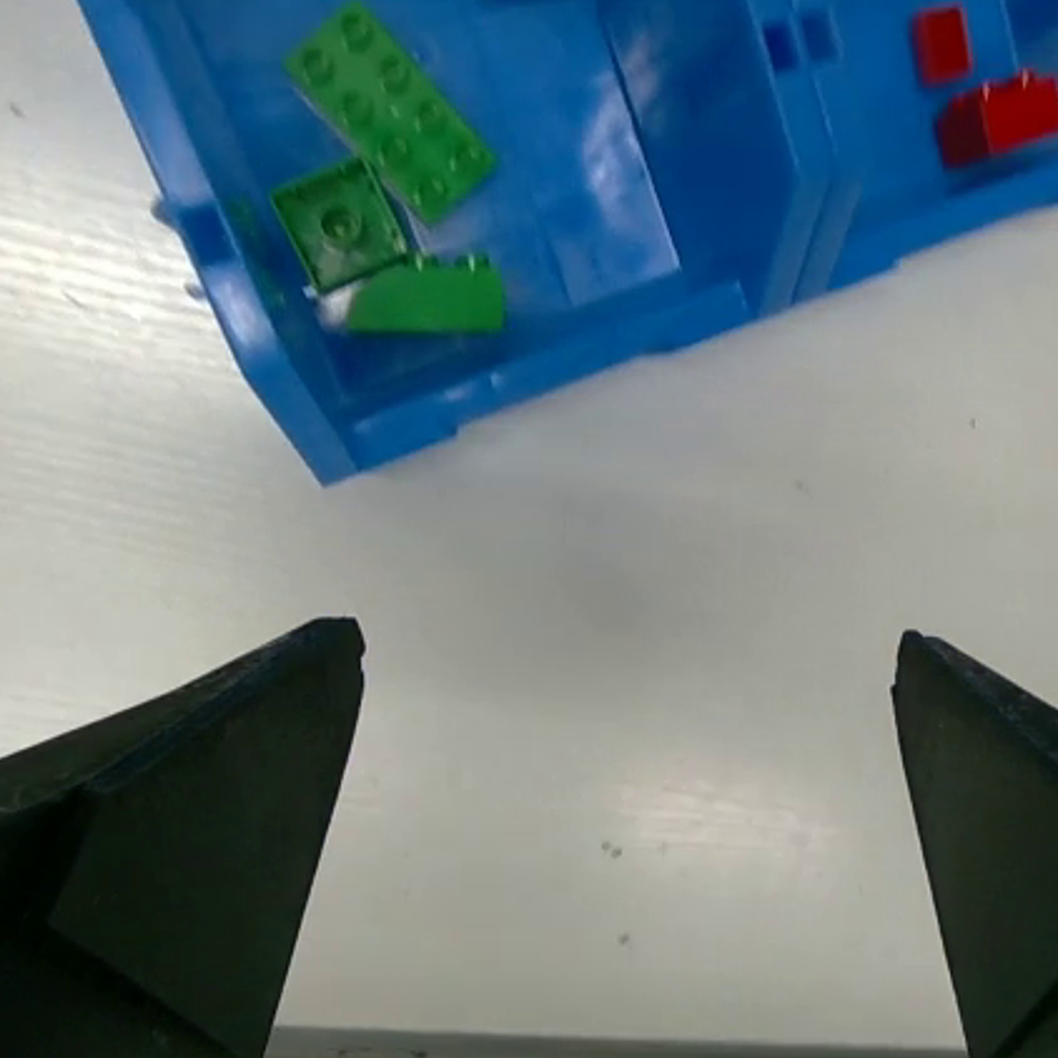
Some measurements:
Q: narrower than 6 cm, the green lego at pixel x=352, y=66?
A: yes
Q: How far does the camera sit from the green lego at pixel x=352, y=66?
A: 30.1 cm
Q: What's nearer the camera in this picture, the red lego at pixel x=943, y=46 or the blue bin at pixel x=708, y=116?
A: the blue bin
